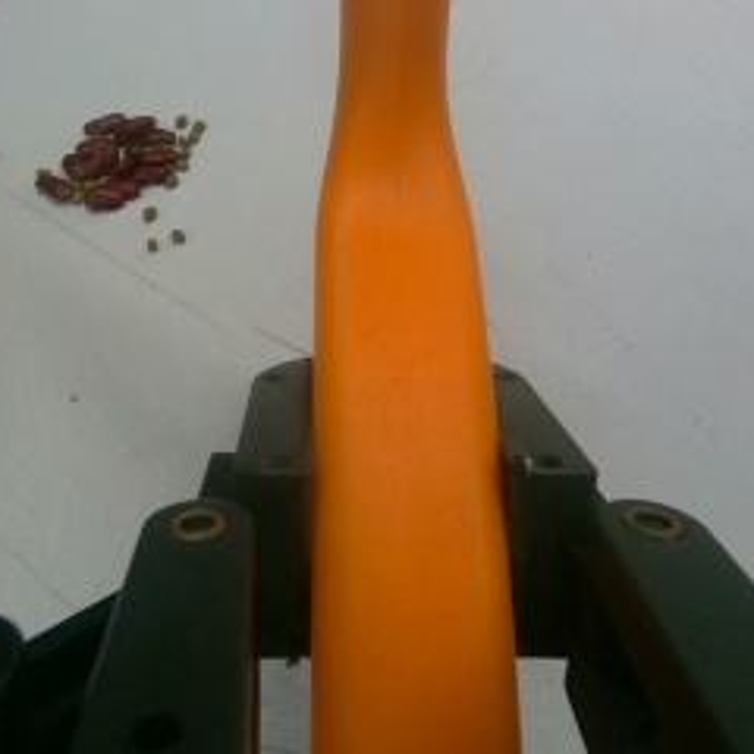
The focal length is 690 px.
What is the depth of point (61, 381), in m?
0.220
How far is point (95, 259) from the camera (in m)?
0.246
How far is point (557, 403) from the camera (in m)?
0.208
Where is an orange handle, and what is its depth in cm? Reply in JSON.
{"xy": [413, 604], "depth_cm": 7.4}
